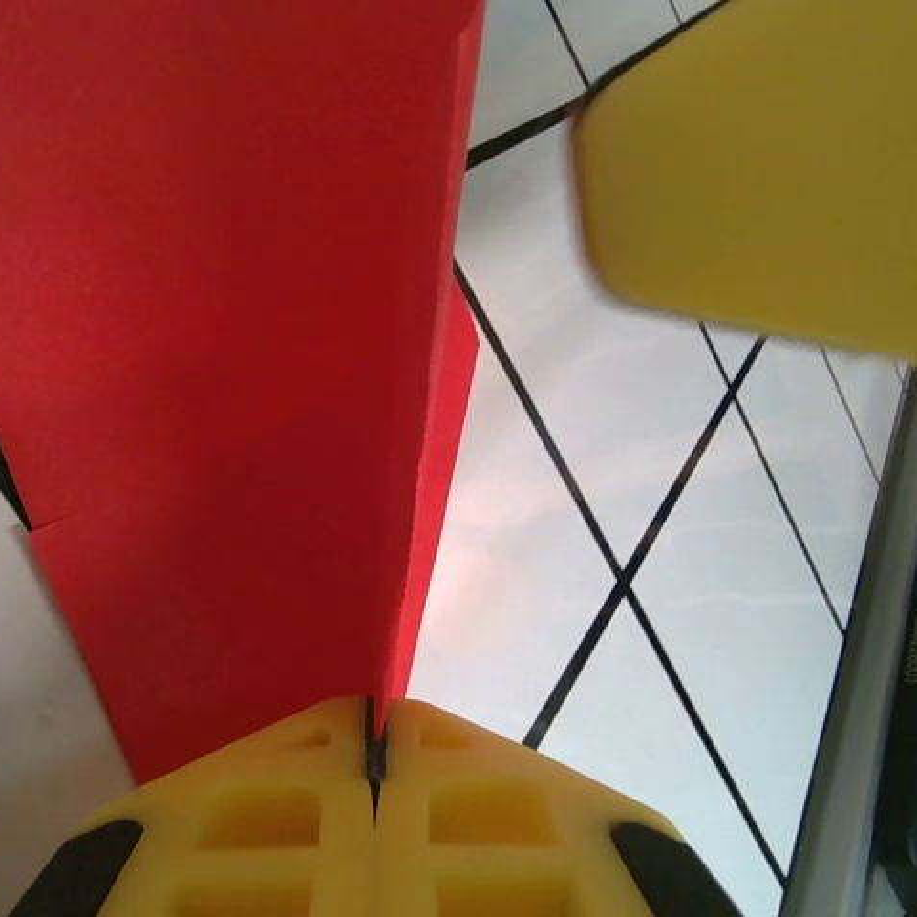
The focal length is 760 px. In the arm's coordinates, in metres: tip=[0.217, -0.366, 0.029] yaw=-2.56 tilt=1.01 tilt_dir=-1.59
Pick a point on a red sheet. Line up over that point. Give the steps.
Red sheet: at (180, 209)
Spot straight below the gripper: (281, 734)
Gap right in the image ≈ -0.027 m
Gap up in the image ≈ 0.070 m
Image right, in the arm's axes = (cos(yaw), sin(yaw)) = (cos(-2.56), sin(-2.56)) = (-0.836, -0.549)
Image up, in the arm's axes = (-sin(yaw), cos(yaw)) = (0.549, -0.836)
Move = gap right × image right + gap up × image up = -0.027 × (-0.836, -0.549) + 0.070 × (0.549, -0.836) = (0.061, -0.044) m
Target = tip + move = (0.217, -0.366) + (0.061, -0.044) = (0.278, -0.410) m
Distance to move = √(0.061² + (-0.044)²) = 0.075 m
Lined up to begin with (within 0.02 m)? 0.075 ≥ 0.02, so no
